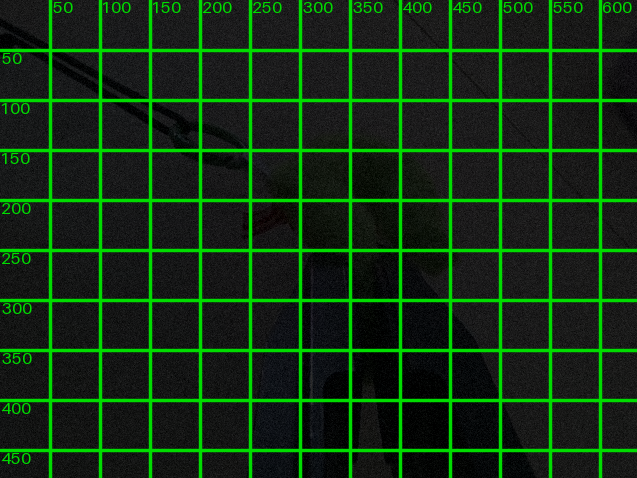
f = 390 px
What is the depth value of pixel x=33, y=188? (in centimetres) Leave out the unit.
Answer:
12.3
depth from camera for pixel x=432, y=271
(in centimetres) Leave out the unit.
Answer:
10.7
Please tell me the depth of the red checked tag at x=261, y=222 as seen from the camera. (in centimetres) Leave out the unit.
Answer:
12.1
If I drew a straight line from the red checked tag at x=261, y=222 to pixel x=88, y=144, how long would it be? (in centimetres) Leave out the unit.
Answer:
6.5
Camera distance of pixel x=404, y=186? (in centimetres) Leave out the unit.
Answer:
10.9
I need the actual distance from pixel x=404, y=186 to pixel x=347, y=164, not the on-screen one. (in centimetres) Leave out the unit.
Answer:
1.7
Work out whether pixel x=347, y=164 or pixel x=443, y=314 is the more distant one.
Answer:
pixel x=347, y=164
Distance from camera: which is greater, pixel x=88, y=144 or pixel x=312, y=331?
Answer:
pixel x=88, y=144
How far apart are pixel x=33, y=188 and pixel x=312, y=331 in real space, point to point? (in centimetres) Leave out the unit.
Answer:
11.0
